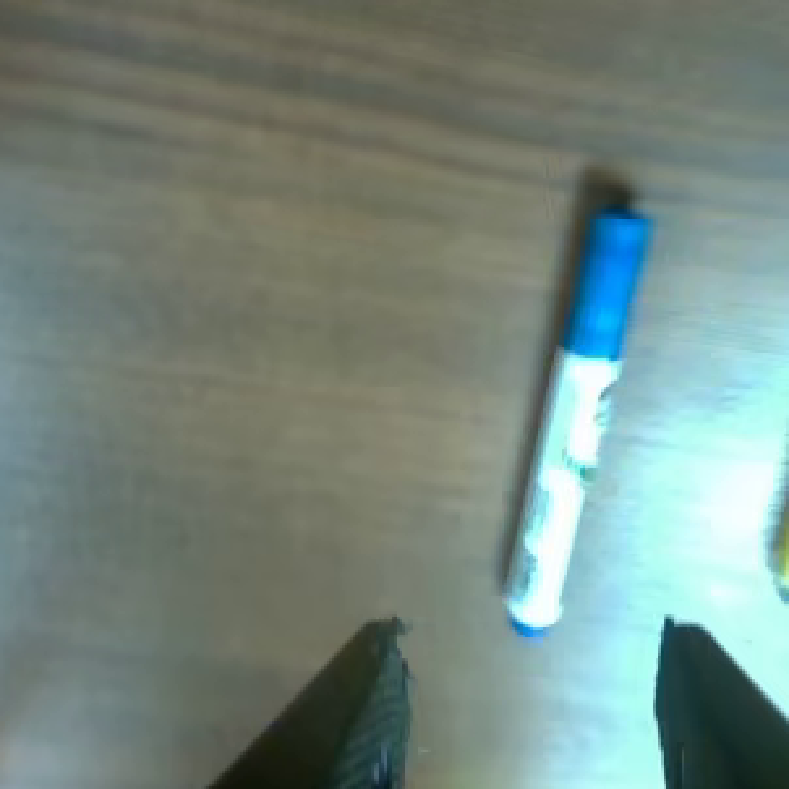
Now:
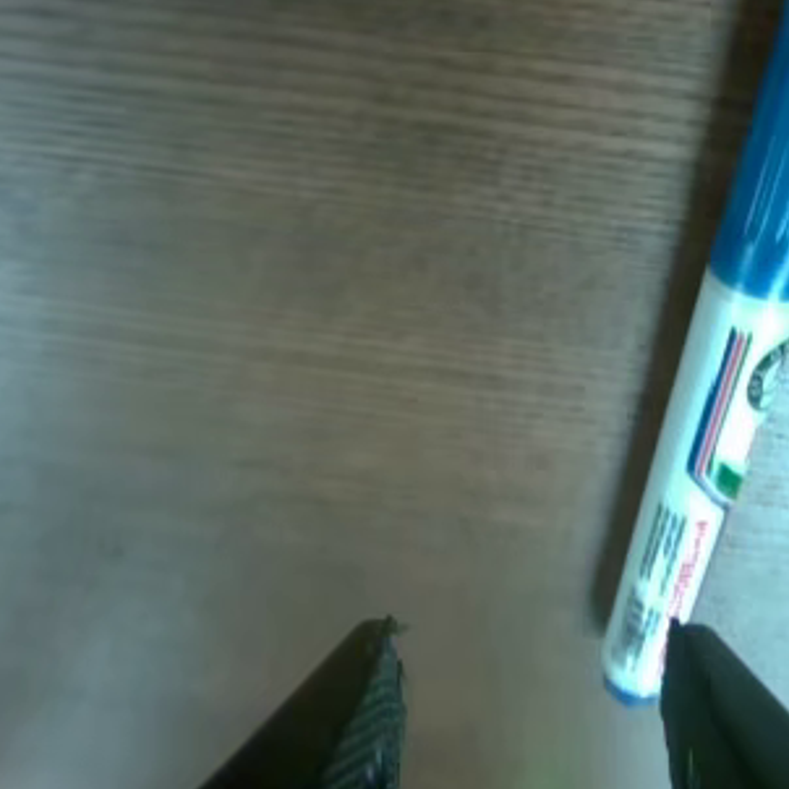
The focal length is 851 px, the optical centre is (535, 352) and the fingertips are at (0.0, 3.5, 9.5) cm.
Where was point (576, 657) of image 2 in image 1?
[491, 610]
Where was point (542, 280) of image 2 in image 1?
[469, 354]
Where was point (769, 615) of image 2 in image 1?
[618, 578]
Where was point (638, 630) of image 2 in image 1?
[532, 578]
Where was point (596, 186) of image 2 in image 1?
[500, 302]
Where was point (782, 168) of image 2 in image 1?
[596, 296]
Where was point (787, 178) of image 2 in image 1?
[599, 301]
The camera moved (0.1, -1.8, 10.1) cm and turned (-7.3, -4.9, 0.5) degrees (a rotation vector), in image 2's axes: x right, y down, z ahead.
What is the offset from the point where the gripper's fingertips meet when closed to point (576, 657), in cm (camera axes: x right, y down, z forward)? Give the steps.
Match in image 1: (491, 610)
Lens distortion: small
Without the rotation = (491, 610) rotated by (7.3, 4.9, -0.5) degrees = (566, 495)
Parallax in y = 495 - 657 = -162 px
Pixels from centre = 495 - 352 = 143 px
Depth = (focal length × move down - pixels from centre × move ahead) / parallax = (851 × (-1.8) - 143 × 10.1) / (-162) = (-1531.8 - 1444.3) / (-162) = -2976.1 / (-162) = 18.4 cm
Right of the camera = (x - centre x) × depth / focal length = (576 - 535) × 18.4 / 851 = 0.9 cm
Down from the camera = (y - centre y) × depth / focal length = (657 - 352) × 18.4 / 851 = 6.6 cm
From the fingertips = (right, down, depth) - fingertips = (0.9, 6.6, 18.4) - (0.0, 3.5, 9.5) = (0.9, 3.1, 8.9) cm
Between the fingers? no
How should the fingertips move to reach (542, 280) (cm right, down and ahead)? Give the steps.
Match in image 1: (469, 354)
Lens distortion: small
Without the rotation = (469, 354) rotated by (7.3, 4.9, -0.5) degrees = (541, 245)
Parallax in y = 245 - 280 = -35 px
Pixels from centre = 245 - 352 = -107 px
Depth = (focal length × move down - pixels from centre × move ahead) / parallax = (851 × (-1.8) - (-107) × 10.1) / (-35) = (-1531.8 - (-1080.7)) / (-35) = -451.1 / (-35) = 12.9 cm
Right of the camera = (x - centre x) × depth / focal length = (542 - 535) × 12.9 / 851 = 0.1 cm
Down from the camera = (y - centre y) × depth / focal length = (280 - 352) × 12.9 / 851 = -1.1 cm
From the fingertips = (right, down, depth) - fingertips = (0.1, -1.1, 12.9) - (0.0, 3.5, 9.5) = (0.1, -4.6, 3.4) cm
Between the fingers? no
